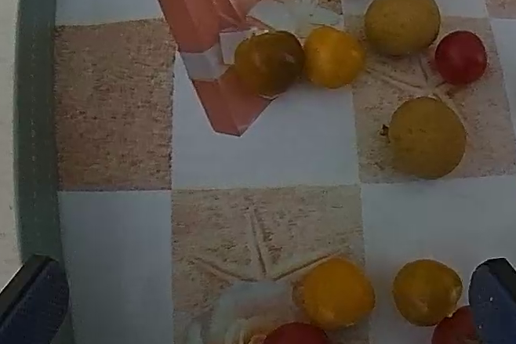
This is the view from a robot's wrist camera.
Looking at the picture, what's the actual width of the small yellow fruit near 332,54?
A. 5 millimetres
B. 20 millimetres
C. 10 millimetres
B.
